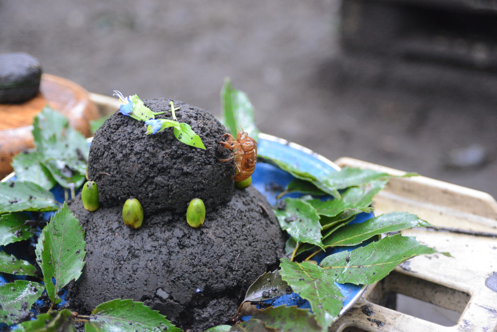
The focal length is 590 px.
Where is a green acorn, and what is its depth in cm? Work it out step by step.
Pixel: (90, 196)
Edge pixels: (89, 181), (91, 210)
Span in pixels = √((91 - 89)² + (210 - 181)²) = 29 px
True span ≈ 1.9 cm
Distance = focal length × true span / span in pixels = 590 × 1.9 / 29 = 38.7 cm
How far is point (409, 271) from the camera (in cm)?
43.6
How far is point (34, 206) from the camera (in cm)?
40.4
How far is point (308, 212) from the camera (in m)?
0.423
